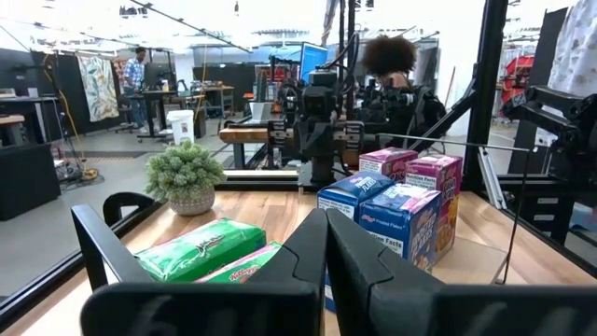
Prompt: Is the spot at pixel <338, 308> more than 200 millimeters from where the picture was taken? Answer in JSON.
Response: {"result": false}

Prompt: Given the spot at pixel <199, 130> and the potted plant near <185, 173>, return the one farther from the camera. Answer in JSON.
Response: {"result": "spot at pixel <199, 130>"}

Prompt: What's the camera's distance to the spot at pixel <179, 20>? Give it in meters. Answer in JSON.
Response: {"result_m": 4.805}

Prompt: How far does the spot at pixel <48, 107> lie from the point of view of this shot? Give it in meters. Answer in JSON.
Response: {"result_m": 4.008}

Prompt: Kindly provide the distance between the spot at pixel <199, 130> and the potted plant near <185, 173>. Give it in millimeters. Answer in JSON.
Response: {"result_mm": 5273}

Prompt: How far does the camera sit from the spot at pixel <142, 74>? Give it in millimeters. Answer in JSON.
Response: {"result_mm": 5147}

